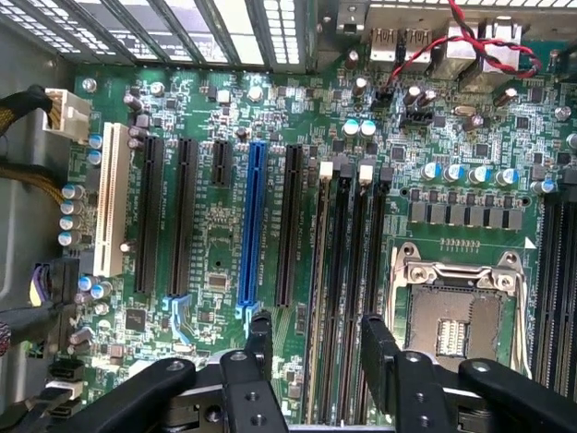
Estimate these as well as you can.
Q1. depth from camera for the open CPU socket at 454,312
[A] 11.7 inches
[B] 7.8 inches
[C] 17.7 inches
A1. B

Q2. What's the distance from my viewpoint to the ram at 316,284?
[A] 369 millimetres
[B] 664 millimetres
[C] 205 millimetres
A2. C

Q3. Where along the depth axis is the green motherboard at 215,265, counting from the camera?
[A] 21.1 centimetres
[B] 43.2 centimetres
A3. A

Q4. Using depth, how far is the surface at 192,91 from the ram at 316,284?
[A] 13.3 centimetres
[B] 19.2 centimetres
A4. A

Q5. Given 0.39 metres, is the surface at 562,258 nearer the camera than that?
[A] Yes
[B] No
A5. A

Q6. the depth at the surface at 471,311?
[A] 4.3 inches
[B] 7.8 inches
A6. B

